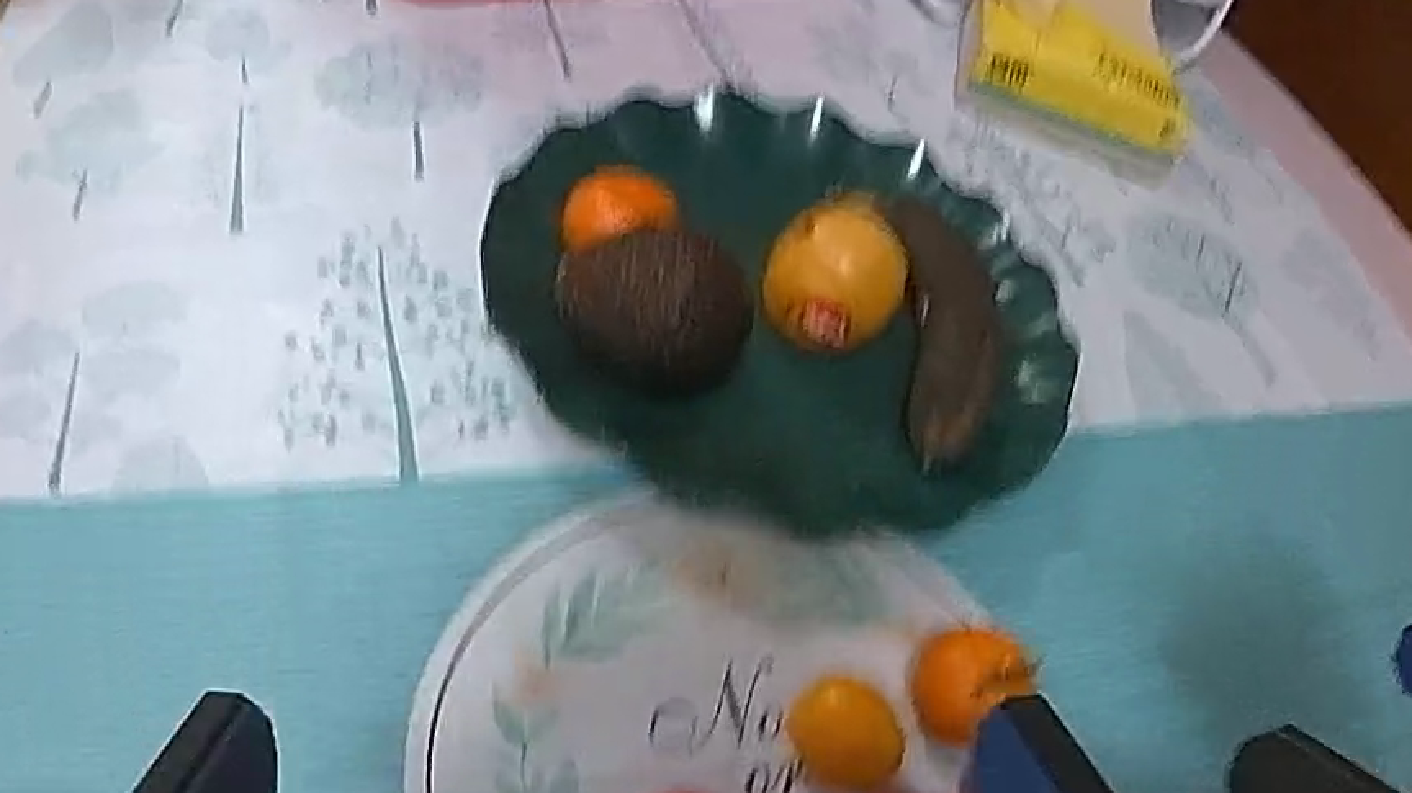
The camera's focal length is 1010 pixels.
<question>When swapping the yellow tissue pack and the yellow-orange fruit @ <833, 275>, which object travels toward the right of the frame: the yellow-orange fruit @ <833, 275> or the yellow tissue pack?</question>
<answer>The yellow-orange fruit.</answer>
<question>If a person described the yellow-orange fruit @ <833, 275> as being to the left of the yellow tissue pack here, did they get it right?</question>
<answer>Yes.</answer>
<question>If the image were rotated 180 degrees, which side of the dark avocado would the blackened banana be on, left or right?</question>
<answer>Left.</answer>
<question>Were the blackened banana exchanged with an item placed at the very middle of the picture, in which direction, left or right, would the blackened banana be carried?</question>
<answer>Left.</answer>
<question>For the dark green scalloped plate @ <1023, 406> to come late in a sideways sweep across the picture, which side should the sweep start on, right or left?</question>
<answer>Left.</answer>
